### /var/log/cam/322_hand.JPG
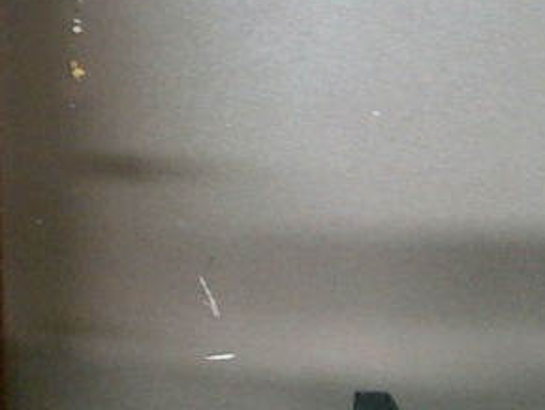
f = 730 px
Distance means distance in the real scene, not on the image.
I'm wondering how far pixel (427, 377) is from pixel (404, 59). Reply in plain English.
My estimate is 11.7 cm.
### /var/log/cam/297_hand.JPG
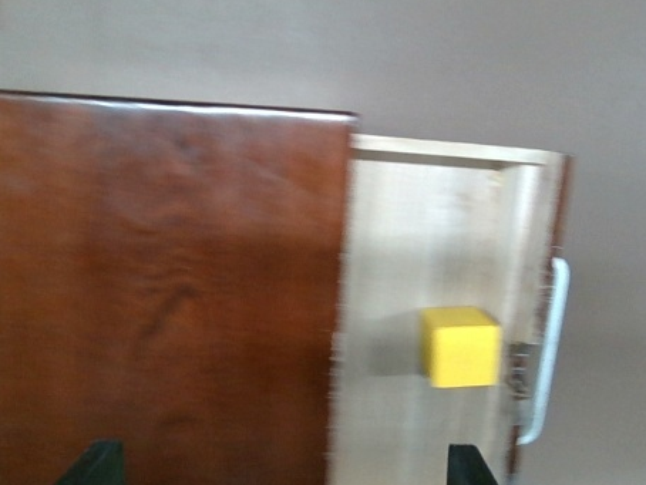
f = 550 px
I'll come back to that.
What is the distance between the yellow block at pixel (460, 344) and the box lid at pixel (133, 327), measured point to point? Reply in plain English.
I get 23.8 cm.
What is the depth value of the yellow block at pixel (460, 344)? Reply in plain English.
42.0 cm from the camera.
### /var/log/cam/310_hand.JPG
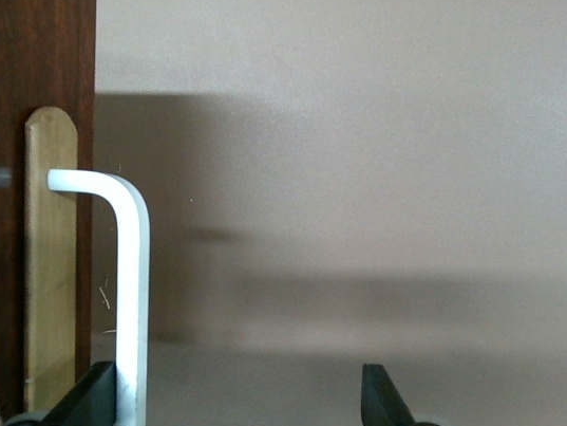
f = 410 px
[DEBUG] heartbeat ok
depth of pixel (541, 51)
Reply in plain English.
It's 26.7 cm away.
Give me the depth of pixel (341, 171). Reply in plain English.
It's roughly 27.7 cm from the lens.
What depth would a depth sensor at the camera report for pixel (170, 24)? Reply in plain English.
Pixel (170, 24) sits about 27.6 cm away.
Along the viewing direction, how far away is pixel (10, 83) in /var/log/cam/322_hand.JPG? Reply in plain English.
I'd say 28.4 cm.
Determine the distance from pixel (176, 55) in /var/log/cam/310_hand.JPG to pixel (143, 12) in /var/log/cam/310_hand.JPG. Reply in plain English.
About 3.8 cm, straight-line.
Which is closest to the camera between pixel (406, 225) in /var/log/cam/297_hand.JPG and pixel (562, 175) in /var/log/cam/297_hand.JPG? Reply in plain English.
Pixel (562, 175) in /var/log/cam/297_hand.JPG sits closer.
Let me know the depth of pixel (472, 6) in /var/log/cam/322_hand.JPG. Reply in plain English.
I'd estimate 26.0 cm.
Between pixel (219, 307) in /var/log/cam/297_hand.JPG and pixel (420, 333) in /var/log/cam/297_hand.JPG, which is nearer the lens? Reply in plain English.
That's pixel (219, 307) in /var/log/cam/297_hand.JPG.
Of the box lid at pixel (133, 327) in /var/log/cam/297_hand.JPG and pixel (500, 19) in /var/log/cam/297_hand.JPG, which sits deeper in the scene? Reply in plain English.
It would be pixel (500, 19) in /var/log/cam/297_hand.JPG.
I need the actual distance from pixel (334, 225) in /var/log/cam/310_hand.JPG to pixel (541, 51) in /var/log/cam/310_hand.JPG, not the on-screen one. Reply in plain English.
17.2 cm
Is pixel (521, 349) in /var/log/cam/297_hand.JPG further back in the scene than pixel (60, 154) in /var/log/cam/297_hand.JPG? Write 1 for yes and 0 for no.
1
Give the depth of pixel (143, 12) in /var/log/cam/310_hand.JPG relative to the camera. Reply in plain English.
Depth: 27.6 cm.
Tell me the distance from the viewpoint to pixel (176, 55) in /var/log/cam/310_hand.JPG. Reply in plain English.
I'd say 27.7 cm.
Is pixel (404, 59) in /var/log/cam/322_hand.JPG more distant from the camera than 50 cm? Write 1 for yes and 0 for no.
0
